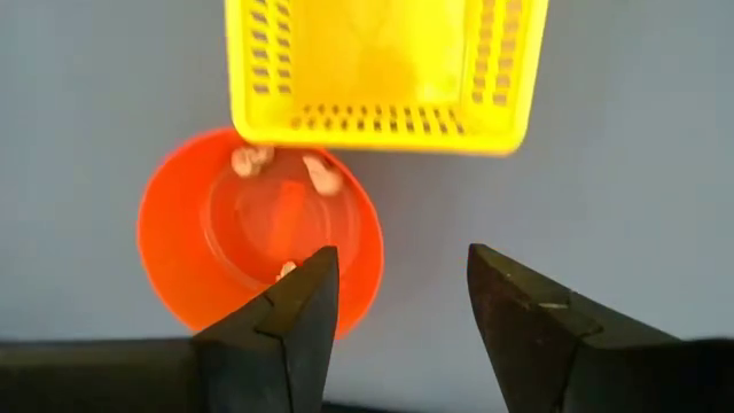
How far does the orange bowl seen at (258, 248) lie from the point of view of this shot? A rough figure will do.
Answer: 22 centimeters
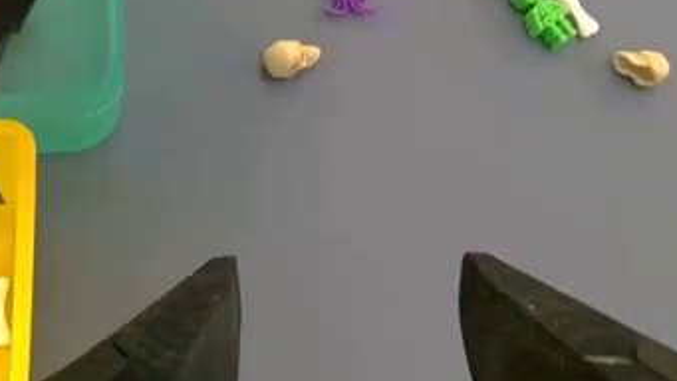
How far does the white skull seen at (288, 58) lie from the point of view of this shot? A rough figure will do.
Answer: 27 centimeters
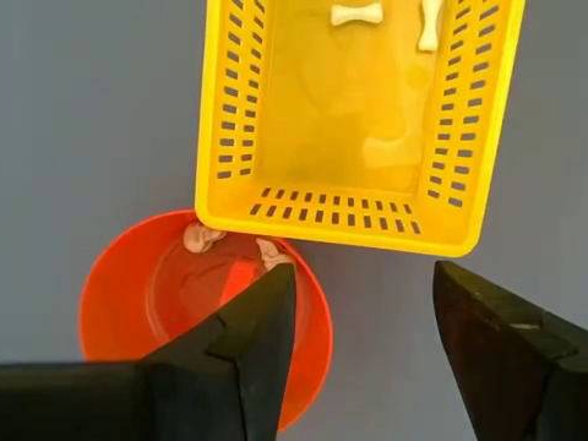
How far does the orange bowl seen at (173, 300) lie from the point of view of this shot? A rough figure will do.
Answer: 23 centimeters
